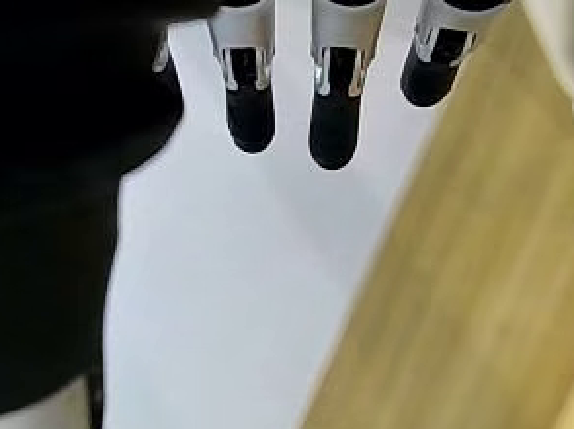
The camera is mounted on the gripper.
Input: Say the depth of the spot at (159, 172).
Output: Approximately 29.3 cm
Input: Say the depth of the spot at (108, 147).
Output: Approximately 5.4 cm
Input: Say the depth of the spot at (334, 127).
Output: Approximately 14.8 cm
